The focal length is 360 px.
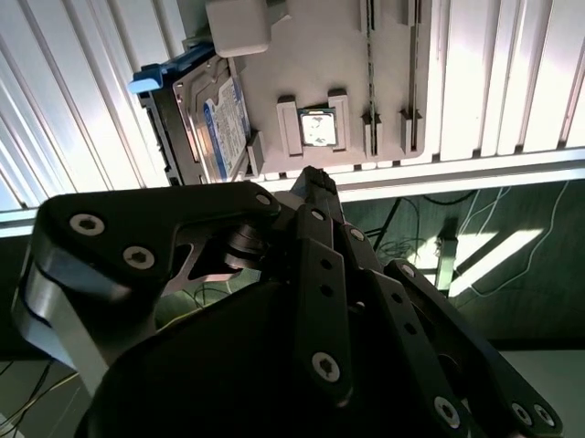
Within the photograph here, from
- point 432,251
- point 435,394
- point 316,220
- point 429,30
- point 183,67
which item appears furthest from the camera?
point 432,251

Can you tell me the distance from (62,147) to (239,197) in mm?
371

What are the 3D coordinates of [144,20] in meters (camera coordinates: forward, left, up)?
(0.317, 0.130, 0.174)

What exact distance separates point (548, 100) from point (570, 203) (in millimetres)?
1275

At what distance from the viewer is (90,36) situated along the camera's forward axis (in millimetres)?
326

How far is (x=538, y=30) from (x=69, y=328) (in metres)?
0.389

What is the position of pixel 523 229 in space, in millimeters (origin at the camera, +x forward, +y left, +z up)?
(1399, -906, -48)

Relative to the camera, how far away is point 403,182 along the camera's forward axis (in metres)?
0.390

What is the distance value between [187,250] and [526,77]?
1.171 feet

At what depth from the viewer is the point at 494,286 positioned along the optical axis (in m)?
1.558

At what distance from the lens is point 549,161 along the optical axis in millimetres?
367

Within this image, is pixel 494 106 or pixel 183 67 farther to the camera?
pixel 494 106

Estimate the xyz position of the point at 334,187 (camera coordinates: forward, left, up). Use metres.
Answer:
(0.147, -0.017, 0.012)

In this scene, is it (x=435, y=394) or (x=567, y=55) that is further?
(x=567, y=55)

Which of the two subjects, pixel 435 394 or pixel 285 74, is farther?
pixel 285 74

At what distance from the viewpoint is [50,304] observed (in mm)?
76

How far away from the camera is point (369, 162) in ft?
1.237

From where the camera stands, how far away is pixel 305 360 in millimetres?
66

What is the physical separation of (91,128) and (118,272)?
36.7 centimetres

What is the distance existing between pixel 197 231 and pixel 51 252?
0.112ft

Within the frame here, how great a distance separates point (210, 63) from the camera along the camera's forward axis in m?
0.252

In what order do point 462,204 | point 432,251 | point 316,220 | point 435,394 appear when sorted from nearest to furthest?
point 435,394
point 316,220
point 462,204
point 432,251

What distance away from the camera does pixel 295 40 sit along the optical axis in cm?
31.2
